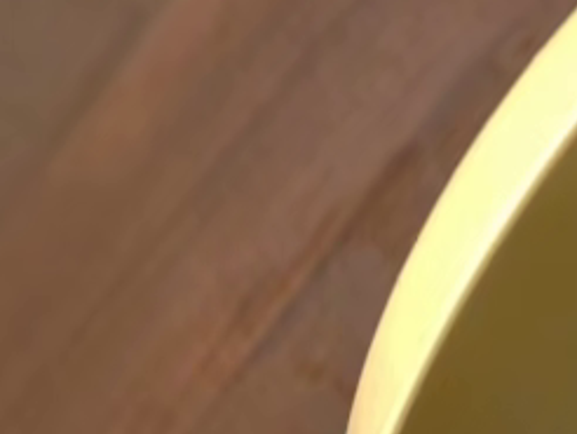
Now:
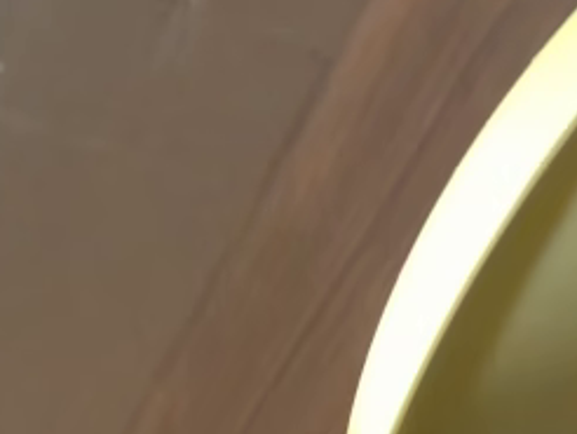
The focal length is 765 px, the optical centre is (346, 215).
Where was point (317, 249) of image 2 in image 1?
[124, 212]
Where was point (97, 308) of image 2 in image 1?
out of view
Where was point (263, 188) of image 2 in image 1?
[52, 141]
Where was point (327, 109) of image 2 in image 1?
[140, 65]
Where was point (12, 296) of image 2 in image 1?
out of view
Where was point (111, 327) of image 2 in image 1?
out of view
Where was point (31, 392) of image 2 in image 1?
out of view
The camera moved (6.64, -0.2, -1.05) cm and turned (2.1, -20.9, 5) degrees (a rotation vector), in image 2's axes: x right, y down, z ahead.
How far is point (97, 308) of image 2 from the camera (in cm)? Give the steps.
In image 1: out of view, so can't triangulate
Estimated depth ≈ 71.2 cm
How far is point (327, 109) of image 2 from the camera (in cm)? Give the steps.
In image 1: (140, 65)
Lens distortion: small
Without the rotation = (140, 65) rotated by (-2.1, 20.9, -5) degrees = (414, 104)
Shift in x = 414 − 327 = 87 px
Pixels from centre = 414 − 346 = 68 px
Depth = (focal length × move right − pixels from centre × move ahead) / shift = (765 × 6.64 − 68 × (-1.05)) / 87 = (5079.6 − (-71.4)) / 87 = 5151 / 87 = 59.2 cm
